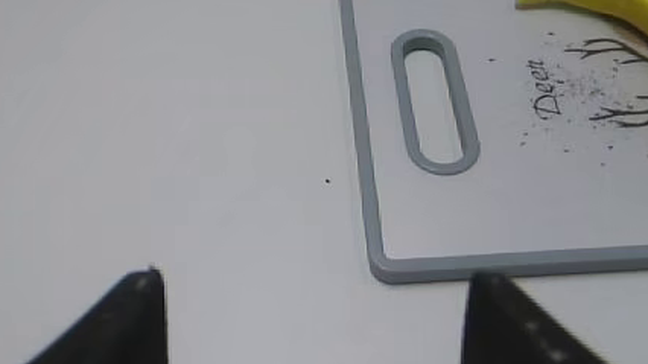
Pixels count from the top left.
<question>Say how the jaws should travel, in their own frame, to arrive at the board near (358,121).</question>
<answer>right 2.9 centimeters / down 7.4 centimeters / forward 30.5 centimeters</answer>
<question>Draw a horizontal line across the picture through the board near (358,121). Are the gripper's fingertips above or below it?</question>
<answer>below</answer>
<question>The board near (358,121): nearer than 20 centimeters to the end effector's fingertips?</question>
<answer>no</answer>
